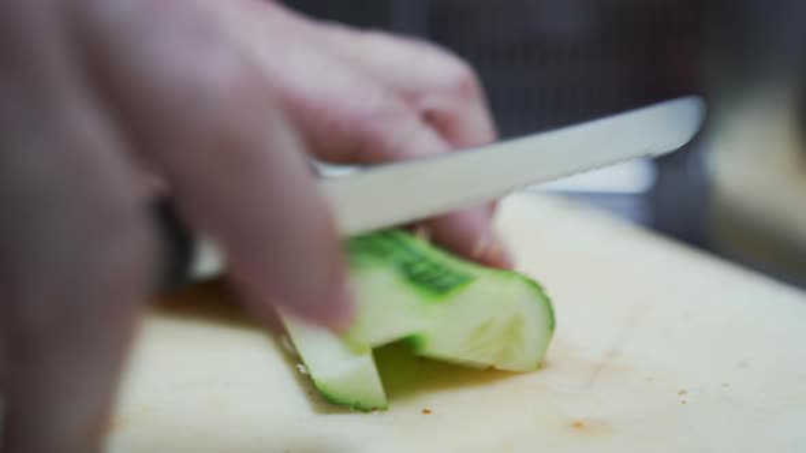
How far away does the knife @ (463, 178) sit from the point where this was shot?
around 0.300 metres
